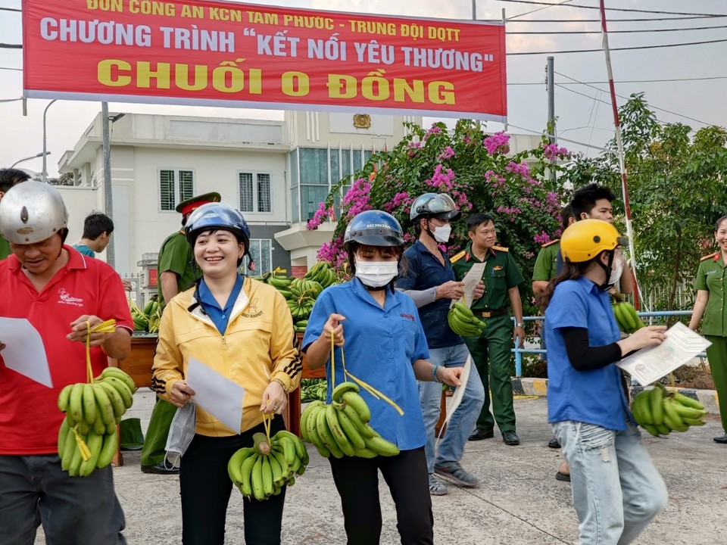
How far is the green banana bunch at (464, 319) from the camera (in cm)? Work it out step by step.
Edges: (451, 305), (479, 335)
Physical size ≈ 31.2 cm
Apparent size = √((479 − 451)² + (335 − 305)²) = 41 px
Focal length ≈ 790 px
Depth = focal length × physical size ÷ apparent size = 790 × 31.2 ÷ 41 = 601.2 cm
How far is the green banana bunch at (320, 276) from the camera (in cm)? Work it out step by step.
Edges: (307, 280), (326, 261)
Physical size ≈ 28.7 cm
Apparent size = √((326 − 307)² + (280 − 261)²) = 27 px
Depth = focal length × physical size ÷ apparent size = 790 × 28.7 ÷ 27 = 839.7 cm
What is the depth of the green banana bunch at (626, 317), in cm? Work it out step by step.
Edges: (615, 301), (633, 333)
Physical size ≈ 20.4 cm
Apparent size = √((633 − 615)² + (333 − 301)²) = 37 px
Depth = focal length × physical size ÷ apparent size = 790 × 20.4 ÷ 37 = 435.6 cm
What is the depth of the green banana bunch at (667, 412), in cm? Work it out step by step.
Edges: (630, 411), (705, 411)
Physical size ≈ 35.8 cm
Apparent size = 705 − 630 = 75 px
Depth = focal length × physical size ÷ apparent size = 790 × 35.8 ÷ 75 = 377.1 cm
